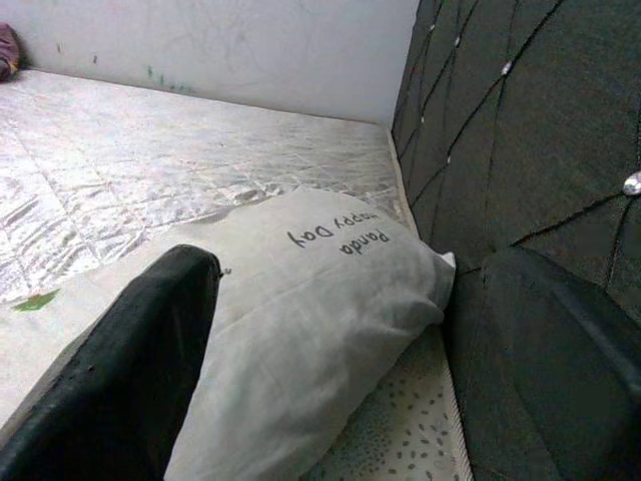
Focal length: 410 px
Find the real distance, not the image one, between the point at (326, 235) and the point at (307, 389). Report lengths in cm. 18.9 centimeters
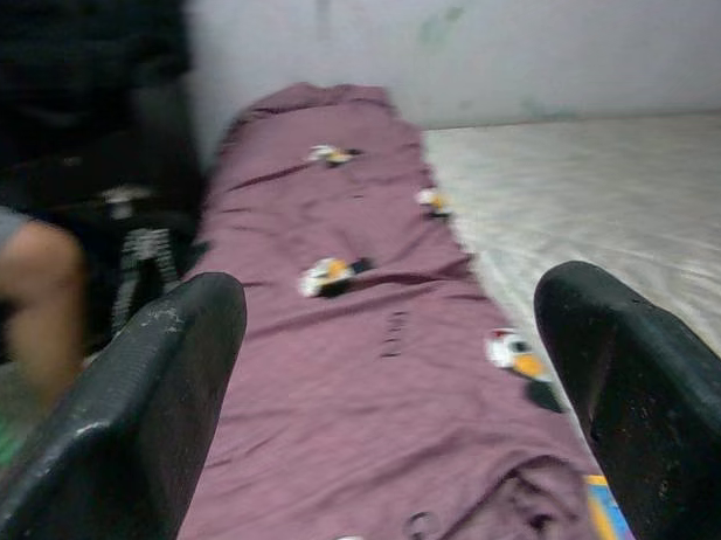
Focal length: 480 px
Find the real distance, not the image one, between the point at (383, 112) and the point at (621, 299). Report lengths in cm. 124.2 centimeters
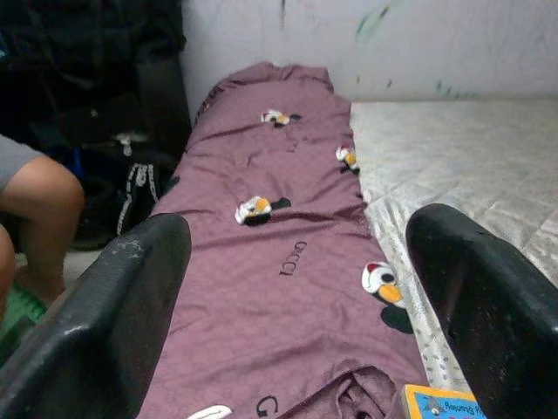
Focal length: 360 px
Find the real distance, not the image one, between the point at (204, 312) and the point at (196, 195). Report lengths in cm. 34.8 centimeters
